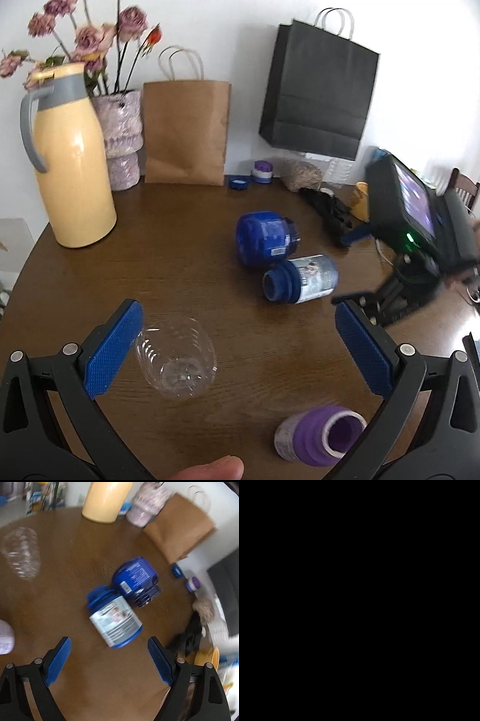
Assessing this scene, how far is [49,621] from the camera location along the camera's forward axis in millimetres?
166

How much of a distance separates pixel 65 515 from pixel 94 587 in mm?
321

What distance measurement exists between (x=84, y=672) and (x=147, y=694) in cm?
15.3

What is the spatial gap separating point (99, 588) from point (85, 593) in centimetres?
5.1

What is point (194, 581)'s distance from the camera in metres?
0.367

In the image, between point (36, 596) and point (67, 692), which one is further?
point (36, 596)

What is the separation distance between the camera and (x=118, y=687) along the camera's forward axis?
16.9cm

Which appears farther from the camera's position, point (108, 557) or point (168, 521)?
point (168, 521)

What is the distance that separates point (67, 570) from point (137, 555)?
0.687 feet

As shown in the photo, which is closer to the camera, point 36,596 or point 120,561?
point 36,596

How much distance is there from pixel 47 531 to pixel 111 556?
0.687 feet

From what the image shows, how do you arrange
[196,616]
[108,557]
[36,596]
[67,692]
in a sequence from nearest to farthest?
[67,692], [36,596], [108,557], [196,616]

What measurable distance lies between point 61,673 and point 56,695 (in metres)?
0.048

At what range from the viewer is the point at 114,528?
13.34 inches

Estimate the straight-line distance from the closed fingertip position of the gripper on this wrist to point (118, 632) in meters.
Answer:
0.032

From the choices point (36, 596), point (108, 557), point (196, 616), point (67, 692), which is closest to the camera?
point (67, 692)

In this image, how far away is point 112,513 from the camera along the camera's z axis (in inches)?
12.05

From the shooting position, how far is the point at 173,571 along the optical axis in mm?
373

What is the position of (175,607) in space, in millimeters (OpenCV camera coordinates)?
(169, 16, 309)

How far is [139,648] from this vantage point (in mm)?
216

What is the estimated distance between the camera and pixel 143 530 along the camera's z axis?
41.8cm

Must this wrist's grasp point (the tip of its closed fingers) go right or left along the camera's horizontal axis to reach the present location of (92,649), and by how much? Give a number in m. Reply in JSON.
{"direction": "left", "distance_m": 0.037}

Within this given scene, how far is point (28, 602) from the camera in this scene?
15.9cm

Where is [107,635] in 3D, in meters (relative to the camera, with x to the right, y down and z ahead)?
(-0.018, 0.050, 0.159)

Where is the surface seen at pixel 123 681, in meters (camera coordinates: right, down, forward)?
(0.010, 0.152, 0.177)

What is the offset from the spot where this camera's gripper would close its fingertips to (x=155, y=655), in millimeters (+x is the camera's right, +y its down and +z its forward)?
(42, 6, -39)

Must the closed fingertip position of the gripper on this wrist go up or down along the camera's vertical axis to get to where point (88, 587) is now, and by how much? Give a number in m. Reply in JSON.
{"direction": "up", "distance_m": 0.071}
